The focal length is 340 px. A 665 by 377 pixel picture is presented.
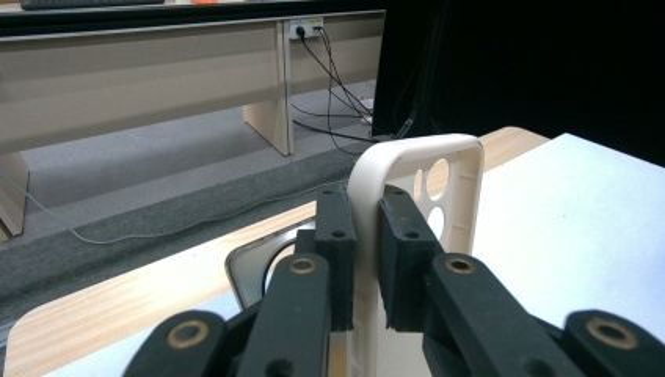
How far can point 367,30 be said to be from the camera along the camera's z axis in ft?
5.483

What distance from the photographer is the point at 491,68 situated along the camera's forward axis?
1.232m

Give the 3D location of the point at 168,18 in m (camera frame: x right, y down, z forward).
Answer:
(-0.412, -0.430, 0.852)

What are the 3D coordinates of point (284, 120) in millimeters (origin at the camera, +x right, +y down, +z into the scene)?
(-238, -343, 1709)

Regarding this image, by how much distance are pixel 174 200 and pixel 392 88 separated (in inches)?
43.16

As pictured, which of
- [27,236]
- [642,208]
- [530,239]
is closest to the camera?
[530,239]

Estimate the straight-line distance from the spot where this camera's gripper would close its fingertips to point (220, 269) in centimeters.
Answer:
29.2

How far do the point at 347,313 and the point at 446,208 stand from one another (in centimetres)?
11.0

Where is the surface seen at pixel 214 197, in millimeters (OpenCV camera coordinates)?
(-532, 38, 1533)

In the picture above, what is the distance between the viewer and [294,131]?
2.070 meters

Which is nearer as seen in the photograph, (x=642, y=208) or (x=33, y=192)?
(x=642, y=208)

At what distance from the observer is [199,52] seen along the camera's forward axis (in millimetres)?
1348

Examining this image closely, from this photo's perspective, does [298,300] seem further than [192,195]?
No

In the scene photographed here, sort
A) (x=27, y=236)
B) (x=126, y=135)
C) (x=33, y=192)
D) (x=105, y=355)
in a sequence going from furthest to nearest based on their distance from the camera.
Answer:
(x=126, y=135) → (x=33, y=192) → (x=27, y=236) → (x=105, y=355)

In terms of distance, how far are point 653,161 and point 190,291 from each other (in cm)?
117.9

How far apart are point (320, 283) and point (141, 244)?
56.95 inches

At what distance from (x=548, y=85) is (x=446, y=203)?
1162 millimetres

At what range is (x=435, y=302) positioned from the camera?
71 mm

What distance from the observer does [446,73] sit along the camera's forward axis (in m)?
1.393

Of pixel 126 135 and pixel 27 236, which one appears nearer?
pixel 27 236

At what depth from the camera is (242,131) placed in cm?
207.5

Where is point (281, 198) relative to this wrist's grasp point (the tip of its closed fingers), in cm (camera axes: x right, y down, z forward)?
(-23.7, 3.7, 141.9)

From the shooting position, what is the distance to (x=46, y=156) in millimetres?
1830

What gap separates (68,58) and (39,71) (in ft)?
0.308

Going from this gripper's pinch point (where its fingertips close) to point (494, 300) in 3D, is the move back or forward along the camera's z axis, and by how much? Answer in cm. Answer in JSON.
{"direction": "back", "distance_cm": 5.3}

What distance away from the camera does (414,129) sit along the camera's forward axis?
155.1cm

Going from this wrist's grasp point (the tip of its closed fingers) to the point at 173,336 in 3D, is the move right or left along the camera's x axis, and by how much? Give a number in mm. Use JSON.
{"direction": "left", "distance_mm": 35}
